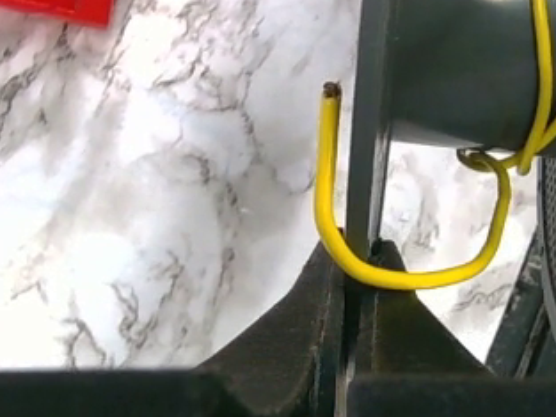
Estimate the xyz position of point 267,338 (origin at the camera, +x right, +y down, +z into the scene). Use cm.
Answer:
(-0.1, 1.7, 9.4)

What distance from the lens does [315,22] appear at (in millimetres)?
406

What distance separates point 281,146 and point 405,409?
368mm

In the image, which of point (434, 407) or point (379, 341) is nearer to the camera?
point (434, 407)

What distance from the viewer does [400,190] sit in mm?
413

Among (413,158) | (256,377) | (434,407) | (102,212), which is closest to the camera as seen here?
(434,407)

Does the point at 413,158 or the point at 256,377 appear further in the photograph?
the point at 413,158

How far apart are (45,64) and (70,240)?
3.56 inches

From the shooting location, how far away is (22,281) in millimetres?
366

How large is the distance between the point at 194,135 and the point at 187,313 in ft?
0.31

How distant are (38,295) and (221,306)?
90 mm

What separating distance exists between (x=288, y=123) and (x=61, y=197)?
0.12 metres

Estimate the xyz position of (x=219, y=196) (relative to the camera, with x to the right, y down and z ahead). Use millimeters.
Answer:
(-31, -7, 389)

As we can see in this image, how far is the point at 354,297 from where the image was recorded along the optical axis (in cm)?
11.2

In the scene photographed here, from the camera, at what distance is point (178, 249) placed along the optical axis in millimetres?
383

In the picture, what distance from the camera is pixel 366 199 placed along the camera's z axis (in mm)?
110

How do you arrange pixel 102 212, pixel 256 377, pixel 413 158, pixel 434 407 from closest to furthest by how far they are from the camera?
pixel 434 407 < pixel 256 377 < pixel 102 212 < pixel 413 158

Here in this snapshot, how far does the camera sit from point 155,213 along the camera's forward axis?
1.251 feet

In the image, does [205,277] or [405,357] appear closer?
[405,357]

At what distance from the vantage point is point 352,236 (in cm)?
11.5

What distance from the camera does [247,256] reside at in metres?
0.39

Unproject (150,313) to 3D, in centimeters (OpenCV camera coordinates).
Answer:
(-6.5, 5.4, 37.9)

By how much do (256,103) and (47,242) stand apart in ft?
0.42
